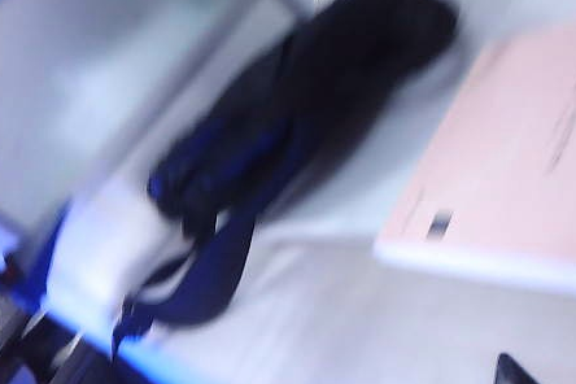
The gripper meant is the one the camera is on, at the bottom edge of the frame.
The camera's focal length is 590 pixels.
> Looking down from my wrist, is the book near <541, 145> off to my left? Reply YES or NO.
NO
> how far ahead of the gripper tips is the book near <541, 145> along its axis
26.1 cm
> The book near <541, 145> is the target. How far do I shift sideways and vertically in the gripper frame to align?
14.5 cm right; 12.1 cm down
